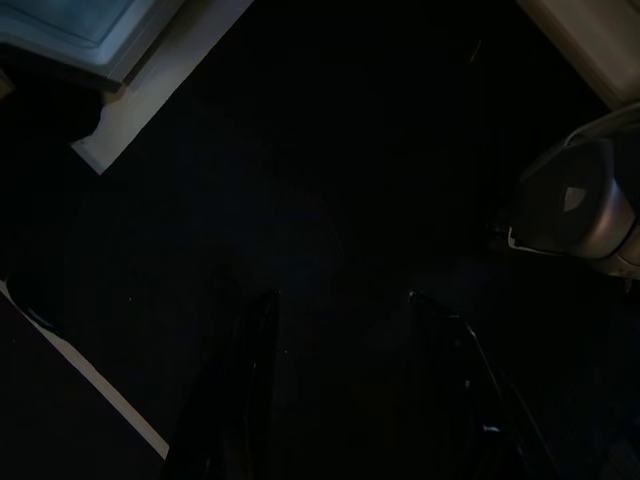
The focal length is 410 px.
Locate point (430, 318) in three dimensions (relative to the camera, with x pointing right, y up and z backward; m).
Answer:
(0.025, -0.018, -0.094)

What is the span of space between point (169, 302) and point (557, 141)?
52.9 centimetres

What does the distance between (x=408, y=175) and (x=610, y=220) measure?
278 millimetres

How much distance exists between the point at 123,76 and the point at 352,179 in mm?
305

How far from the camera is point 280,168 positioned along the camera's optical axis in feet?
1.713

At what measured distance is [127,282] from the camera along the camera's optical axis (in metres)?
0.552

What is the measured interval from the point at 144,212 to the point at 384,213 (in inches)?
12.41

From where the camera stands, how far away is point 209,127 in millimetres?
525

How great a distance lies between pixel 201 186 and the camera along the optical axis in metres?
0.531

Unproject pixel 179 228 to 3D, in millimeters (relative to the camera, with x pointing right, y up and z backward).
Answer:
(-190, 14, -538)

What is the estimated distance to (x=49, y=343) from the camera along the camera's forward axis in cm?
57.9

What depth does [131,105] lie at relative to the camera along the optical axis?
52.4 centimetres

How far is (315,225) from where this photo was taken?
52.3 centimetres

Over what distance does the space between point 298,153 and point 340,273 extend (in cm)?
16.2

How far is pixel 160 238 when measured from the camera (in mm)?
541

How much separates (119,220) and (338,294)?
1.011 feet

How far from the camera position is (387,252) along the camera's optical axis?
0.515 m

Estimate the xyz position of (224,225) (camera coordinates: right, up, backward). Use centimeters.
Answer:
(-12.9, 1.8, -53.2)
